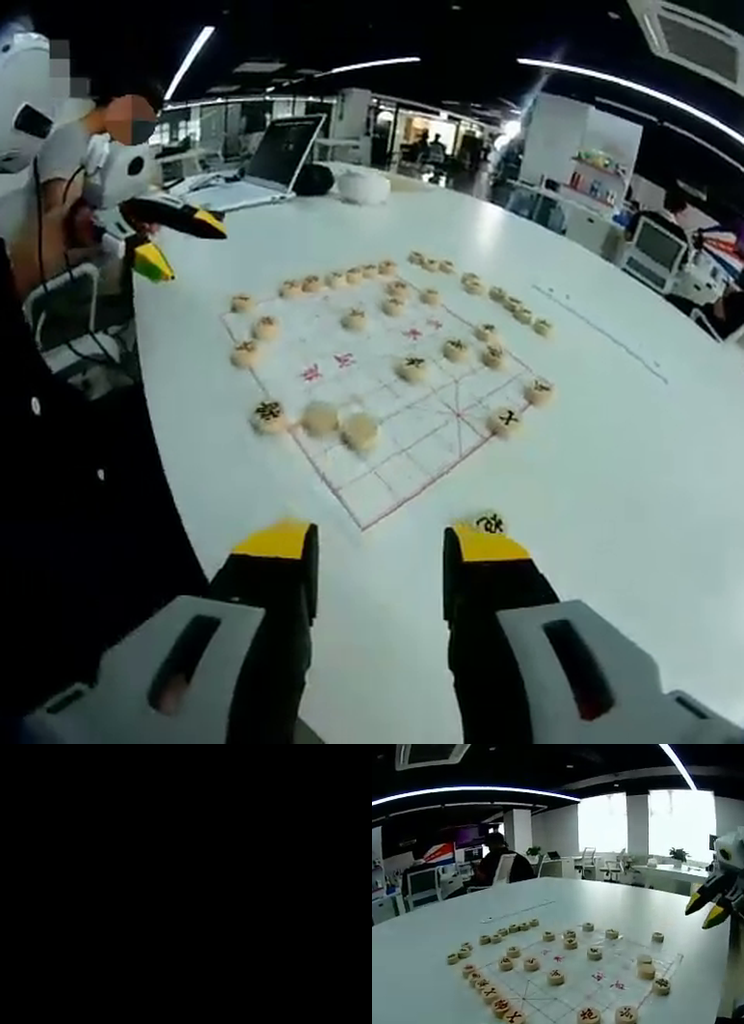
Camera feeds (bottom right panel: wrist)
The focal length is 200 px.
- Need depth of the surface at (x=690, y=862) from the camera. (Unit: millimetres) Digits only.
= 3779
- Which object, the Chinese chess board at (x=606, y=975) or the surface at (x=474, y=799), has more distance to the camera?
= surface at (x=474, y=799)
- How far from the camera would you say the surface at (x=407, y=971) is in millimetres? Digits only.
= 305
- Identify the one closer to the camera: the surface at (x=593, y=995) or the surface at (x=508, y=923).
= surface at (x=593, y=995)
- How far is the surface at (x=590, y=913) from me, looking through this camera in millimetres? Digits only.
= 570
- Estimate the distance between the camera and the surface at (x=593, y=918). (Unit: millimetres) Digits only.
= 532
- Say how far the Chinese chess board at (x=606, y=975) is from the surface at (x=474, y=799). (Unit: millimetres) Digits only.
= 5578
